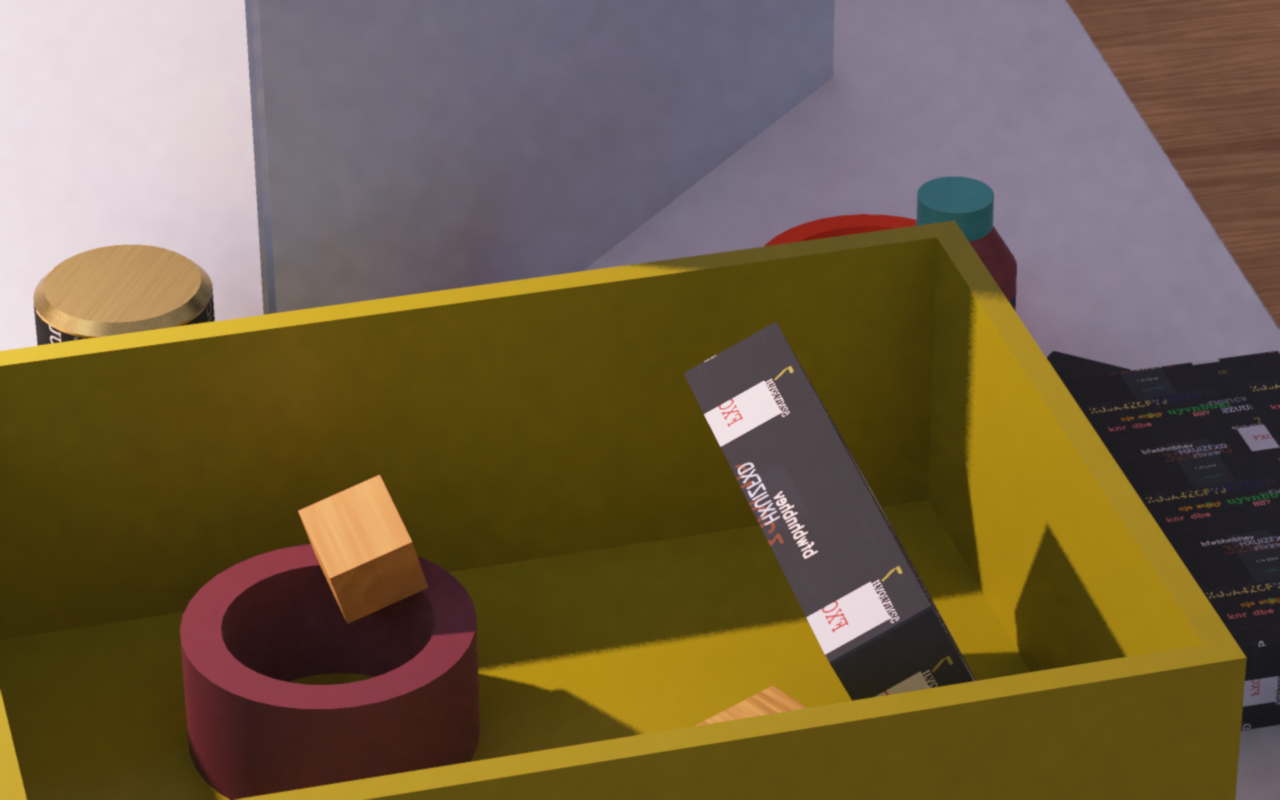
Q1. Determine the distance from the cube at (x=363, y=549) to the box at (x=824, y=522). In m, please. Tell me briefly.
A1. ~0.18 m

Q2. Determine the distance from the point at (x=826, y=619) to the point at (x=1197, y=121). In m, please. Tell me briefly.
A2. ~2.41 m

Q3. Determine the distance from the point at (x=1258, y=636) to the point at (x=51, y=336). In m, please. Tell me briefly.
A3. ~0.45 m

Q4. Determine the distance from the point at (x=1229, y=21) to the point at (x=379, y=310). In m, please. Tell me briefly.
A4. ~2.44 m

